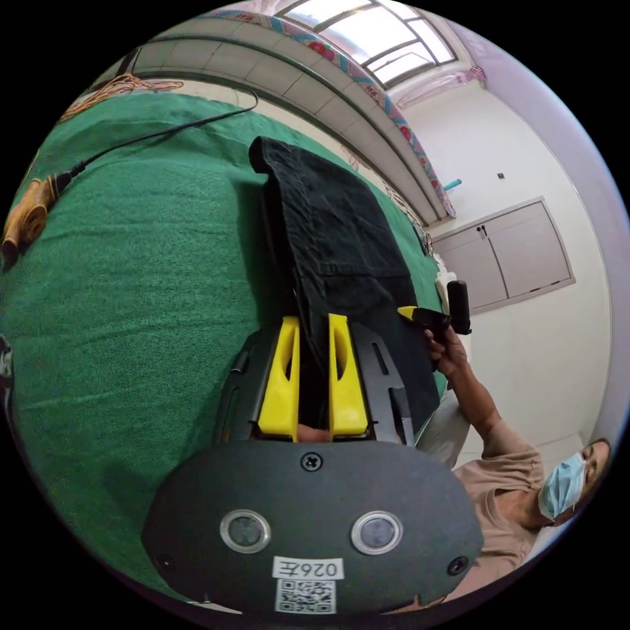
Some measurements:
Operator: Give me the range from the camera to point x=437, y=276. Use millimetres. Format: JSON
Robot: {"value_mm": 859}
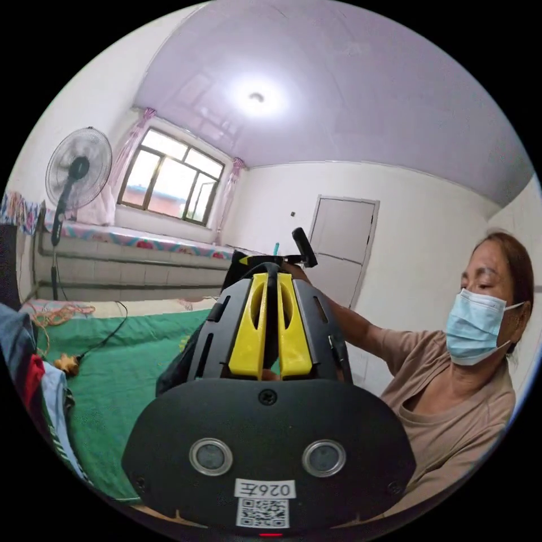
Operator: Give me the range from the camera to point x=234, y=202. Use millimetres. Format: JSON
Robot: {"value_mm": 4066}
